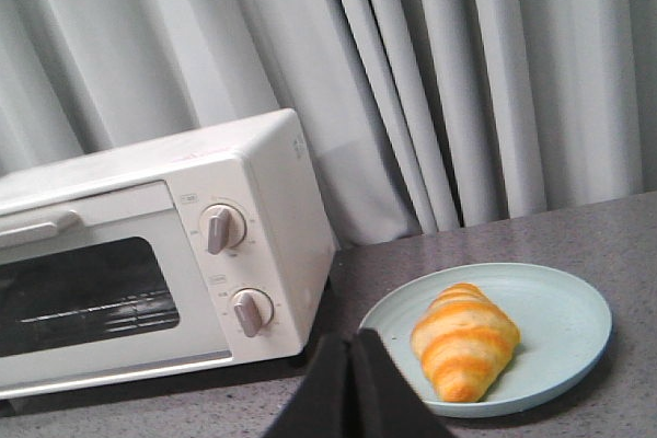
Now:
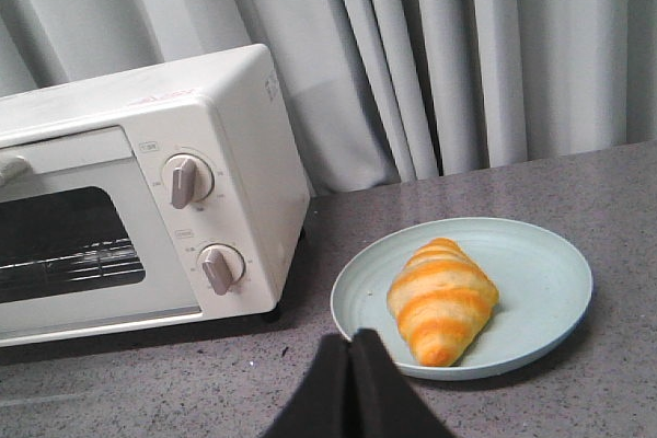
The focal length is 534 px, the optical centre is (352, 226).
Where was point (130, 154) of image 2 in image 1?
[171, 206]
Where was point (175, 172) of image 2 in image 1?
[212, 220]
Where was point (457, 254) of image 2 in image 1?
[477, 296]
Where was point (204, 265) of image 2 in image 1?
[235, 308]
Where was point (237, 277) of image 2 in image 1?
[266, 320]
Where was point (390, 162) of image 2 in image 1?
[412, 215]
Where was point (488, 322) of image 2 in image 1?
[511, 362]
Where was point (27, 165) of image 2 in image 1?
[79, 218]
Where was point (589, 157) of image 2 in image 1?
[607, 206]
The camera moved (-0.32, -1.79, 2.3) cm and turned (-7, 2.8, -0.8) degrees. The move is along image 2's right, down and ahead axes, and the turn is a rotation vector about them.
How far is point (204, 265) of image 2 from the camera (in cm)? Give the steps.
Same point in image 1: (235, 308)
Lens distortion: small
With the camera's turn undone = (235, 308) rotated by (7, -2.8, 0.8) degrees = (208, 241)
Parallax in y = 241 - 265 = -24 px
Pixels from centre = 241 - 226 = 15 px
Depth = (focal length · move down - pixels from centre · move ahead) / parallax = (534 · (-1.79) - 15 · 2.3) / (-24) = (-955.86 - 34.5) / (-24) = -990.36 / (-24) = 41.3 cm
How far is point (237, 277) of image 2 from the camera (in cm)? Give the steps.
Same point in image 1: (266, 320)
Lens distortion: small
With the camera's turn undone = (266, 320) rotated by (7, -2.8, 0.8) degrees = (239, 253)
Parallax in y = 253 - 277 = -24 px
Pixels from centre = 253 - 226 = 27 px
Depth = (focal length · move down - pixels from centre · move ahead) / parallax = (534 · (-1.79) - 27 · 2.3) / (-24) = (-955.86 - 62.1) / (-24) = -1017.96 / (-24) = 42.4 cm
